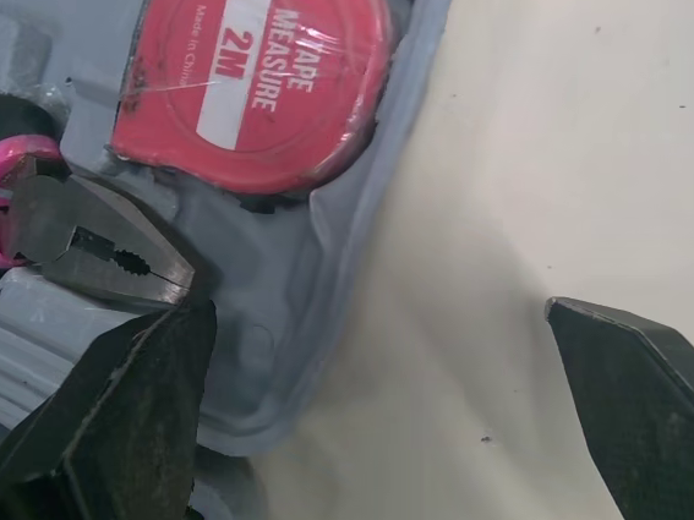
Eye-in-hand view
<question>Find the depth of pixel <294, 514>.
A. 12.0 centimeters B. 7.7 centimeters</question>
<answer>A</answer>
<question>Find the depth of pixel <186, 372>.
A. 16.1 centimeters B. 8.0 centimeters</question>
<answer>B</answer>
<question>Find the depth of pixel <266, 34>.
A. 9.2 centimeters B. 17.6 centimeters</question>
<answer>A</answer>
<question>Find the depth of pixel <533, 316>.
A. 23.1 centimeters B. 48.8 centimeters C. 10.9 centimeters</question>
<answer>C</answer>
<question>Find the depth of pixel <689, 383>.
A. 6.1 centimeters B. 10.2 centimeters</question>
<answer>A</answer>
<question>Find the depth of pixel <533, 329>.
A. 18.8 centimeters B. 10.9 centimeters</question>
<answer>B</answer>
